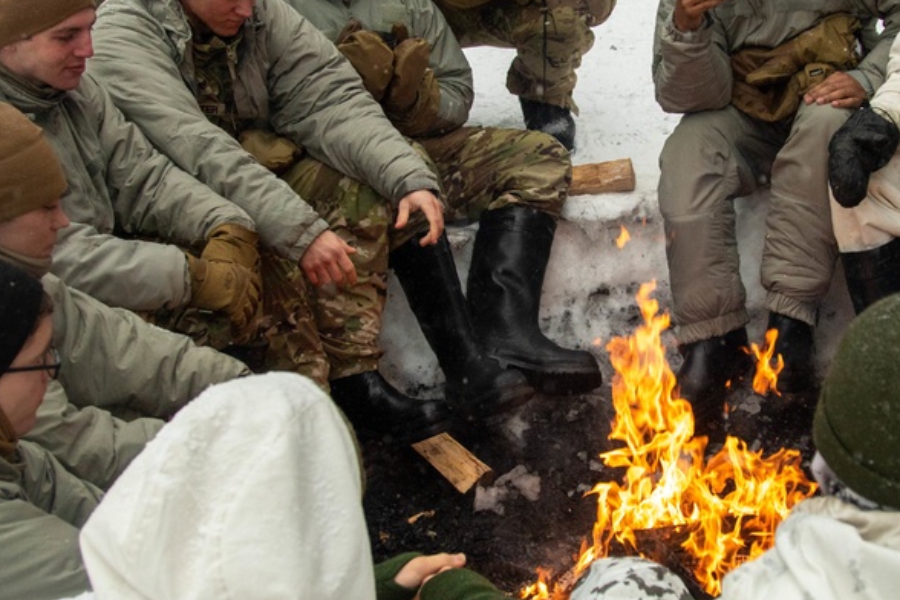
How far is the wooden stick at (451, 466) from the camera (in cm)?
459.0
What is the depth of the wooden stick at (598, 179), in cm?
552.3
